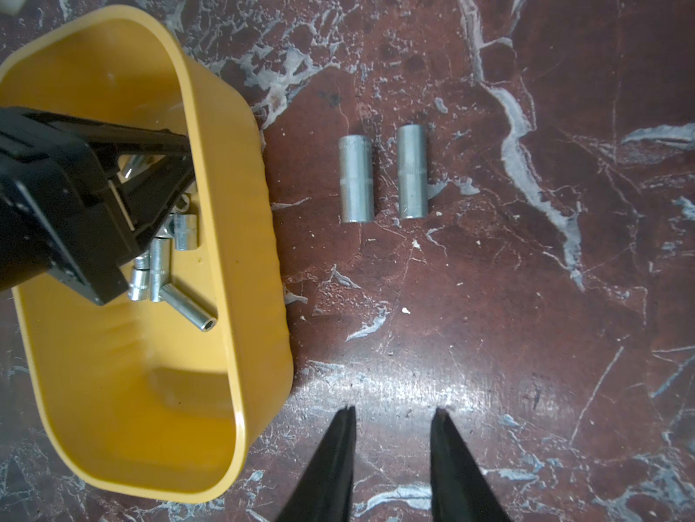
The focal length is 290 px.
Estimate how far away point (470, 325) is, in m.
0.179
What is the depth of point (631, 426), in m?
0.162
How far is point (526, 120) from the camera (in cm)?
16.0
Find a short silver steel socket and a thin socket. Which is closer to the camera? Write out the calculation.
Short silver steel socket: at (172, 296), depth ≈ 22.2 cm
Thin socket: at (354, 145), depth ≈ 16.8 cm
Depths: 16.8 < 22.2
Closer to the camera: thin socket
